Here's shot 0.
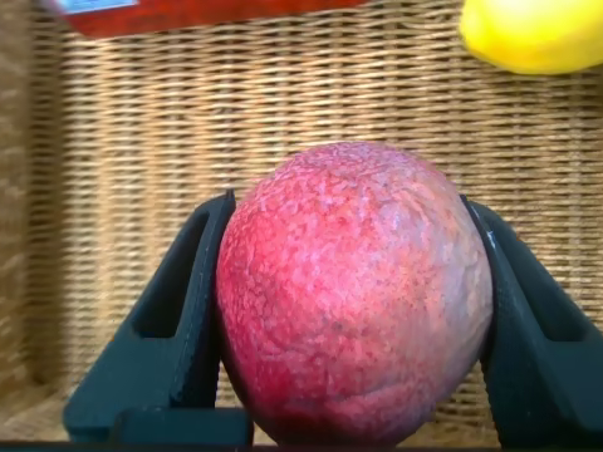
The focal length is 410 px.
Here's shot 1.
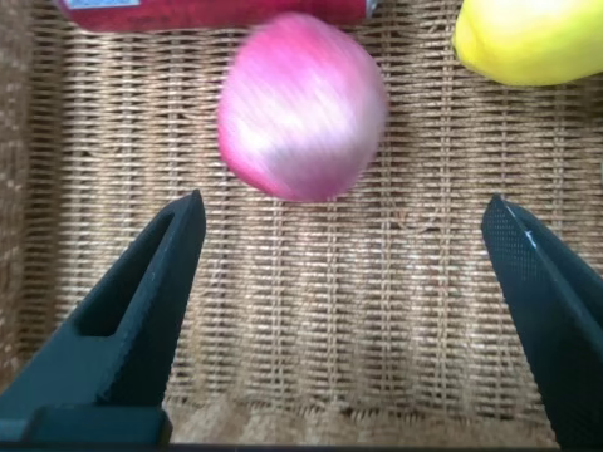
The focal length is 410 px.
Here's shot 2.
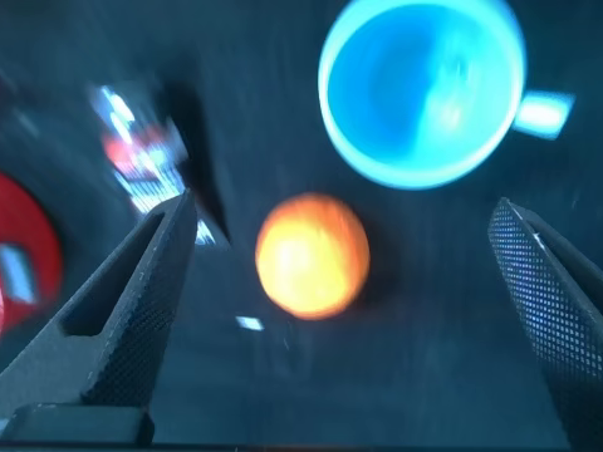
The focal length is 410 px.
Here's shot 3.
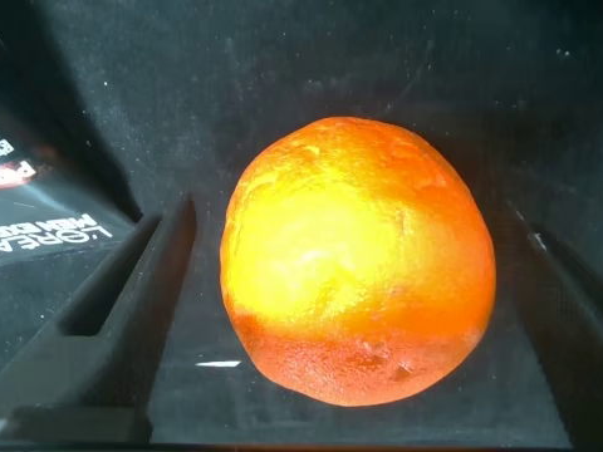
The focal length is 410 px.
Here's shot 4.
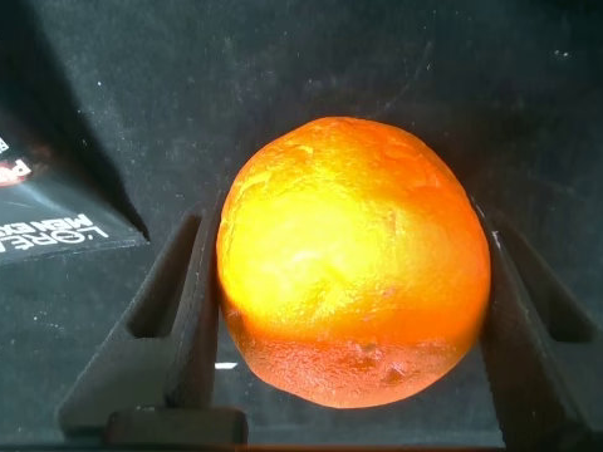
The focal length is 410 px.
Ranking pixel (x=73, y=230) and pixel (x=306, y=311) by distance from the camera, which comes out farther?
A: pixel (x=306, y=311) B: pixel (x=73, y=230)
B
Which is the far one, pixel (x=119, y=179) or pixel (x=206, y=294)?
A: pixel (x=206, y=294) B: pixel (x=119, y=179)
B
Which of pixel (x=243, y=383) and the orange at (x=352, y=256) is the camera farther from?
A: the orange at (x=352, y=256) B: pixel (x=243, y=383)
B
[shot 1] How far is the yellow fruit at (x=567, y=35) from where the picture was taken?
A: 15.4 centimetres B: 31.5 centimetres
A
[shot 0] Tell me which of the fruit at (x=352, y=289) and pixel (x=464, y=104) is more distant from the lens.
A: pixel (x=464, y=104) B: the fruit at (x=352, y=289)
A
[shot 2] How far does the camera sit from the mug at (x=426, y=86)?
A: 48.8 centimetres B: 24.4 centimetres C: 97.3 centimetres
B
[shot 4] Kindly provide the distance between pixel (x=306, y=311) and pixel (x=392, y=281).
1.8 centimetres.
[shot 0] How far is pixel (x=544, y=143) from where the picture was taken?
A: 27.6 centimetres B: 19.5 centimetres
B
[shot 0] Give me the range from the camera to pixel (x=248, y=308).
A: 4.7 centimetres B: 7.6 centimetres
B
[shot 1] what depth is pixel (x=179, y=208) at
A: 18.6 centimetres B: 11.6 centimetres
B
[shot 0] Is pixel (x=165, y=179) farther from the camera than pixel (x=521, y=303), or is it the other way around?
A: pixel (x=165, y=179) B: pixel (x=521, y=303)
A
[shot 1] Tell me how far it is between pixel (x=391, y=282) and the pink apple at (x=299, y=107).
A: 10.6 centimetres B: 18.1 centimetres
A
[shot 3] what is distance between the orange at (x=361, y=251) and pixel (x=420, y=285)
1.4 centimetres.
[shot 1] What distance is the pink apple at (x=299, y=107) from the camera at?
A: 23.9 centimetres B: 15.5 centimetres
B
